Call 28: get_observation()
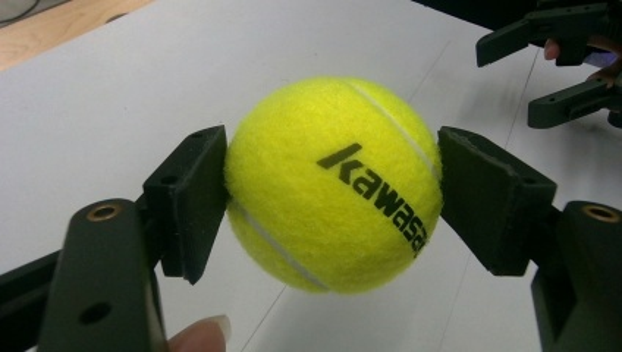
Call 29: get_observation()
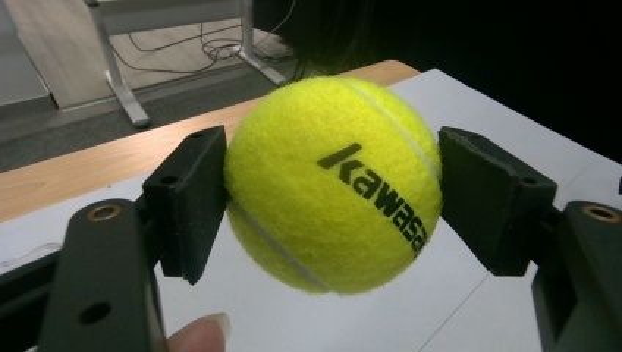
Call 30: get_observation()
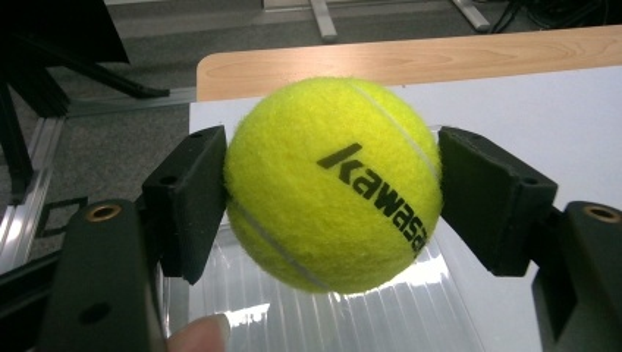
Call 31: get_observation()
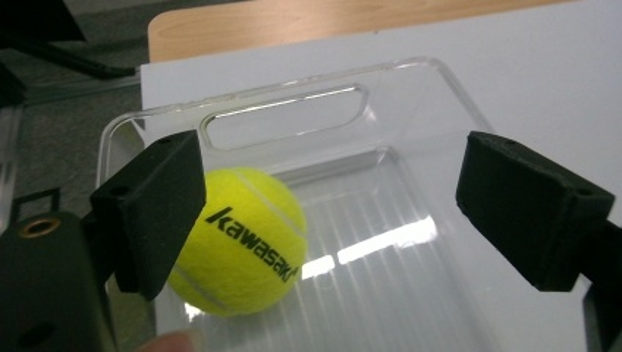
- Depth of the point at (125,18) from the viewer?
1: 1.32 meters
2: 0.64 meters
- 1
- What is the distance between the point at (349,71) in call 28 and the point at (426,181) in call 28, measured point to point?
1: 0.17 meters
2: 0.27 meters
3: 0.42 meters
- 2
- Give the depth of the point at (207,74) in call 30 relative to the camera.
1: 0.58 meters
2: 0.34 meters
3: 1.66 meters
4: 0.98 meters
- 2
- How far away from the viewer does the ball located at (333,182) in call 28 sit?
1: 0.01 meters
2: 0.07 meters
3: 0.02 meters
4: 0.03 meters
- 2
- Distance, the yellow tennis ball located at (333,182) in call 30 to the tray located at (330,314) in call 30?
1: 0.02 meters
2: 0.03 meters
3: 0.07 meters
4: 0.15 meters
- 4
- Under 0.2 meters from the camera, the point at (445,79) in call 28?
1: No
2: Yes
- 1
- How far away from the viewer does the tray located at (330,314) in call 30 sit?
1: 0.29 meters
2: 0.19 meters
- 2
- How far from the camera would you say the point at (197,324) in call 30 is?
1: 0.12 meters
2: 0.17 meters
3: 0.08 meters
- 2
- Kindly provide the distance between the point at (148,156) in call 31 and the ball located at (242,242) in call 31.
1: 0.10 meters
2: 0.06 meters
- 2
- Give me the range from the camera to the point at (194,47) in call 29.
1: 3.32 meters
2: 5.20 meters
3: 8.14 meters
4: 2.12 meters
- 4
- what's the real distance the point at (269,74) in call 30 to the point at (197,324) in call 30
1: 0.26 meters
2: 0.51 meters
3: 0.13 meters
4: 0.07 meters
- 1
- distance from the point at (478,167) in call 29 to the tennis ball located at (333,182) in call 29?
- 0.04 meters
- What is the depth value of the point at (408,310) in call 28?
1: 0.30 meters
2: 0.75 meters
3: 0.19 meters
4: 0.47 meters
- 3
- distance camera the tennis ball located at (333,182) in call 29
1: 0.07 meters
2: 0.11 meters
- 1
